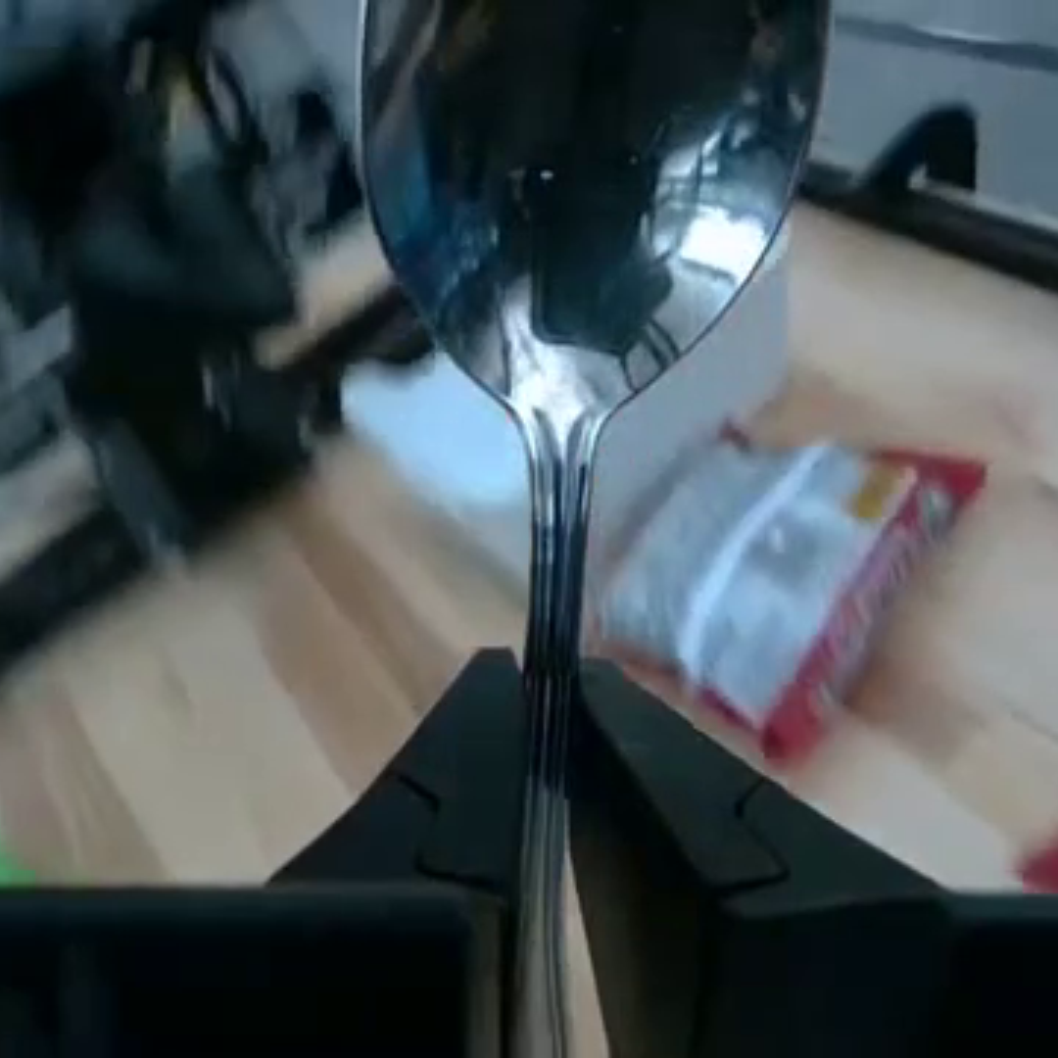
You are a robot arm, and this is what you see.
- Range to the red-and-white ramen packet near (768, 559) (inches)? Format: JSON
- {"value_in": 14.5}
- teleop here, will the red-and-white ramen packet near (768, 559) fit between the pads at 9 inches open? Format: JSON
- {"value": true}
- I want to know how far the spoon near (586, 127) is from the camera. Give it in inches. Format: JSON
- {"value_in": 3.2}
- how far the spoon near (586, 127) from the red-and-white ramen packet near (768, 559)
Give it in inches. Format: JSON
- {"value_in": 12.2}
